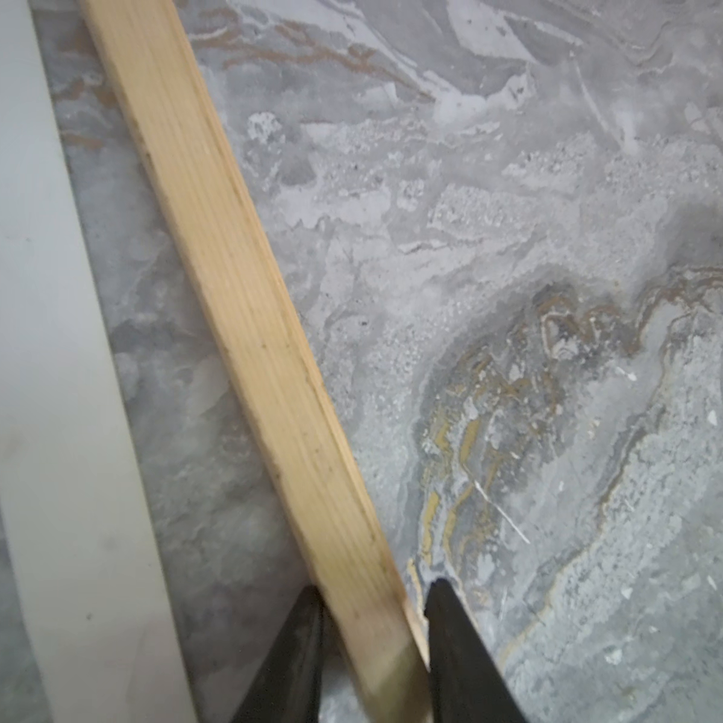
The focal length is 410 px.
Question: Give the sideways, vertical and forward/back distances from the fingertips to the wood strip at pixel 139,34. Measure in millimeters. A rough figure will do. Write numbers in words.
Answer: left: forty-eight millimetres; up: one hundred nine millimetres; forward: forty-six millimetres

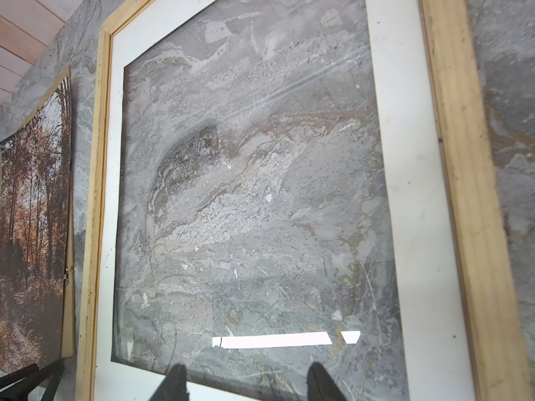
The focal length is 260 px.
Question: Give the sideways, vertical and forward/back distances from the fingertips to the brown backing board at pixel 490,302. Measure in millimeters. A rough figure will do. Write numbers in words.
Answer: right: one hundred four millimetres; up: thirteen millimetres; forward: twenty-two millimetres

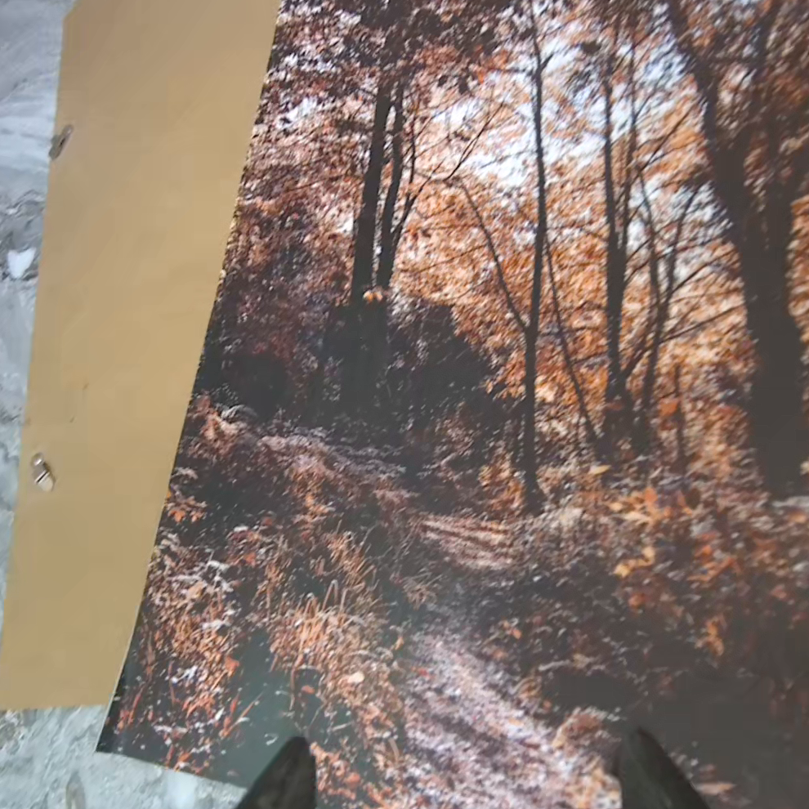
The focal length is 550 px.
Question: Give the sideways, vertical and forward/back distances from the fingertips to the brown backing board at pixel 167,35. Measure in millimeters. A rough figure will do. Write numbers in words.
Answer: left: one hundred seventy-three millimetres; up: one hundred forty-eight millimetres; forward: three hundred forty millimetres

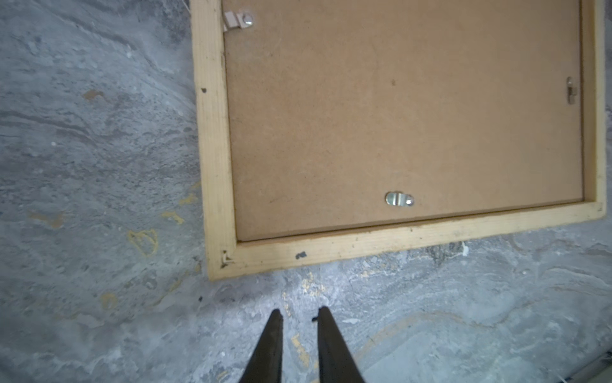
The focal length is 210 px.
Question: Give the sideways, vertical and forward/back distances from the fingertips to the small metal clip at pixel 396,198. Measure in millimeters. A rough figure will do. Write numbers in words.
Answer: right: sixty-eight millimetres; up: twenty millimetres; forward: seventy millimetres

